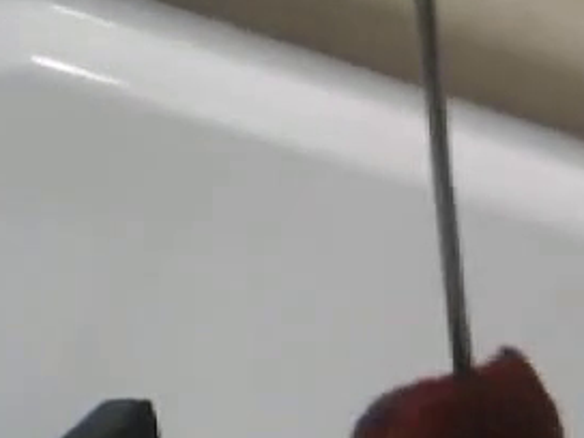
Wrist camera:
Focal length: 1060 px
(1) Which has the larger depth value, pixel [570, 288] or pixel [59, 84]?
Options: pixel [570, 288] | pixel [59, 84]
Solution: pixel [570, 288]
(2) Now find how far pixel [355, 305] is from pixel [570, 288].
Options: 2 inches | 1 inch
Solution: 2 inches
(3) What's the z-distance of pixel [297, 185] from the camera?
Options: 8 inches | 13 inches | 5 inches | 20 inches
Solution: 8 inches
(4) Please tell me the depth of pixel [524, 265] as seen from the camera.
Options: 4 inches | 3 inches | 6 inches | 9 inches
Solution: 9 inches
(5) Pixel [59, 84] and pixel [372, 355]: distance?
Options: 3 inches | 1 inch | 2 inches
Solution: 3 inches
